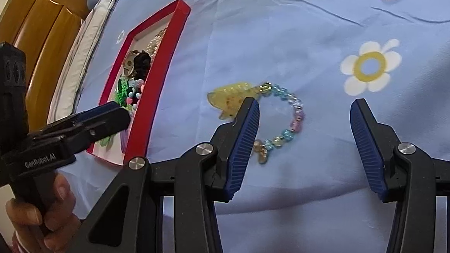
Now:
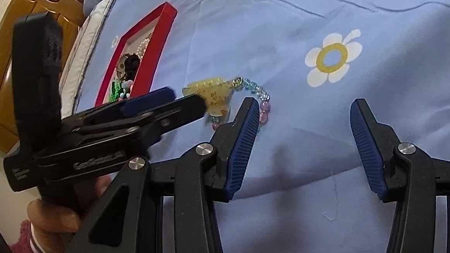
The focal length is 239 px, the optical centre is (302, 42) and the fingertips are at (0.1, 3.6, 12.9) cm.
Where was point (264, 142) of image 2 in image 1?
[299, 151]
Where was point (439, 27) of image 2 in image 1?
out of view
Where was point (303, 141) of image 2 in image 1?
[346, 151]
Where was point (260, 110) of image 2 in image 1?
[294, 118]
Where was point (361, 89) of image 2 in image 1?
[406, 99]
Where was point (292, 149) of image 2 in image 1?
[333, 159]
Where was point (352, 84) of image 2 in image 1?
[396, 93]
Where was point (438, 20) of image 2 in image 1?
out of view
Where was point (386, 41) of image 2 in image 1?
[428, 52]
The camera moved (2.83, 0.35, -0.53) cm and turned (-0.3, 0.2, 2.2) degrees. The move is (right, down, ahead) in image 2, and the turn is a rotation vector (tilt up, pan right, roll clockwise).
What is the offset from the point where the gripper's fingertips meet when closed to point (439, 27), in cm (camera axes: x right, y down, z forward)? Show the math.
In image 1: out of view, so can't triangulate
Estimated depth ≈ 13.1 cm
Right of the camera ≈ 8.5 cm
Down from the camera ≈ -0.9 cm
From the fingertips = (right, down, depth) - fingertips = (8.5, -0.9, 13.1) - (0.1, 3.6, 12.9) = (8.4, -4.5, 0.2) cm
Would the fingertips close on that exact spot? no
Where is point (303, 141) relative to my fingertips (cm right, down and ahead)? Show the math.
In image 1: (346, 151)
Lens distortion: too large to triangulate
Estimated depth ≈ 14.4 cm
Right of the camera ≈ 0.1 cm
Down from the camera ≈ 6.4 cm
From the fingertips = (right, down, depth) - fingertips = (0.1, 6.4, 14.4) - (0.1, 3.6, 12.9) = (0.0, 2.8, 1.5) cm
Would the fingertips close on that exact spot? no
